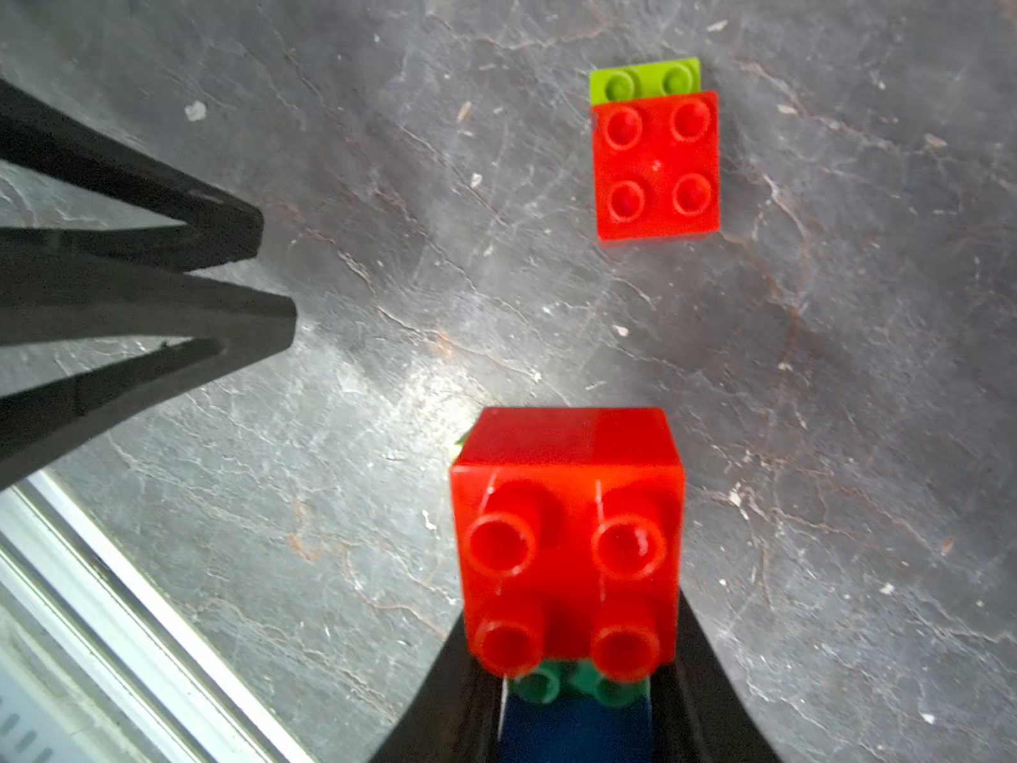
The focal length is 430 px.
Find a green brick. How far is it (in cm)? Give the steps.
Position in the image: (663, 77)
Edges: (589, 87), (700, 74)
Apparent span = √((700 − 589)² + (87 − 74)²) = 112 px
True span ≈ 3.2 cm
Distance = focal length × true span ÷ apparent span = 430 × 3.2 ÷ 112 = 12.3 cm
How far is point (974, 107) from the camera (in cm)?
13.4
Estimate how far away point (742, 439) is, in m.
0.15
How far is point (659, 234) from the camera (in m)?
0.11
